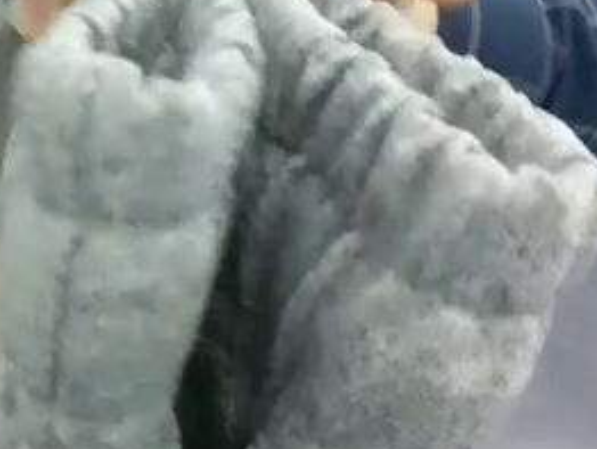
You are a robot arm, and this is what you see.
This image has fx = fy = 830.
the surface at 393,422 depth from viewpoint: 3.1 in.
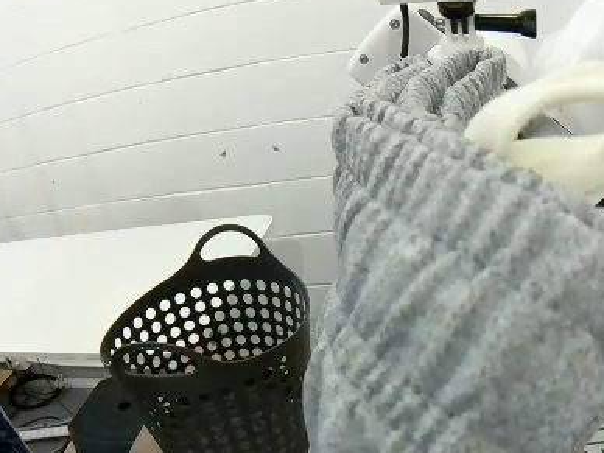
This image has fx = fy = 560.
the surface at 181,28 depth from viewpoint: 64.3 in.
